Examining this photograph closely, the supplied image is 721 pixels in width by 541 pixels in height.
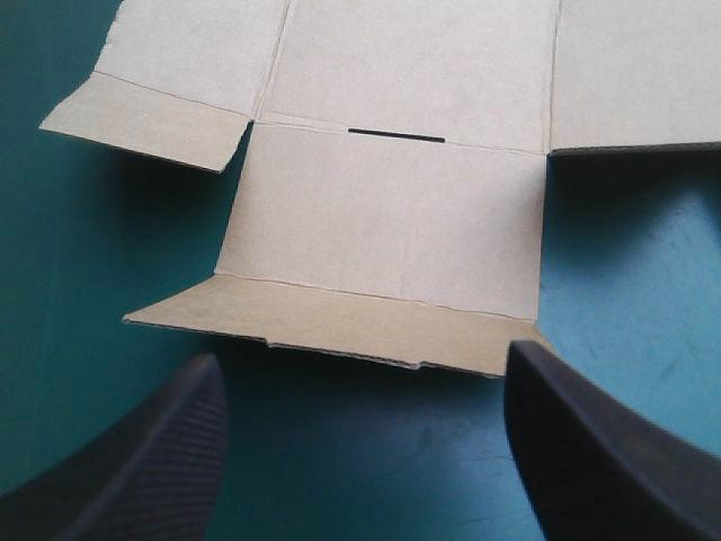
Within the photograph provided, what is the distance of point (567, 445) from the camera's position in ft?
0.288

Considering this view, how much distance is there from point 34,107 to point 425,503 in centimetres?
34.1

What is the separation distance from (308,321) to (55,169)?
8.54 inches

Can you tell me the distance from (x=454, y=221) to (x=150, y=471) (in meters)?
0.259

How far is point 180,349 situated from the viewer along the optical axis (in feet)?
1.005

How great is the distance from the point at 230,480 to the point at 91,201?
186 mm

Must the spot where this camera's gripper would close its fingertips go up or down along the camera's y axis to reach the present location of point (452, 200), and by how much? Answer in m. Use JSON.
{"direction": "up", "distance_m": 0.057}

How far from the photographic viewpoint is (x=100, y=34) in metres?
0.391

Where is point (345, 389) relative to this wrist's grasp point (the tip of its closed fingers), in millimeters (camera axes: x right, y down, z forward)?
(-7, 46, 173)

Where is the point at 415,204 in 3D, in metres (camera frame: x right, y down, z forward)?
(0.035, -0.022, 0.328)

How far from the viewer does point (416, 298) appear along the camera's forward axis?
1.010ft

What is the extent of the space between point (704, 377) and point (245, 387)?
0.235m

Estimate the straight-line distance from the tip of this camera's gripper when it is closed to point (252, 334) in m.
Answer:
0.101

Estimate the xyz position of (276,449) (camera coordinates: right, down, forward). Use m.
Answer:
(-0.040, 0.105, 0.285)

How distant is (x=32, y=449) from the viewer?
29.3cm

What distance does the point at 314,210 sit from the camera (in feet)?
1.086

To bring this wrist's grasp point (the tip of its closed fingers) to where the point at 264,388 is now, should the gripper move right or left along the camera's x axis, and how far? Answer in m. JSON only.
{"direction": "left", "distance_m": 0.050}

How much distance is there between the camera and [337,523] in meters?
0.271

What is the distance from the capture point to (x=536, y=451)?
0.101 metres

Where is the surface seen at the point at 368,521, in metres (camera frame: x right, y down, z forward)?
(0.006, 0.134, 0.271)

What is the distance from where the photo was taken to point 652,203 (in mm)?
319

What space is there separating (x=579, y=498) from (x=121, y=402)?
0.270 m
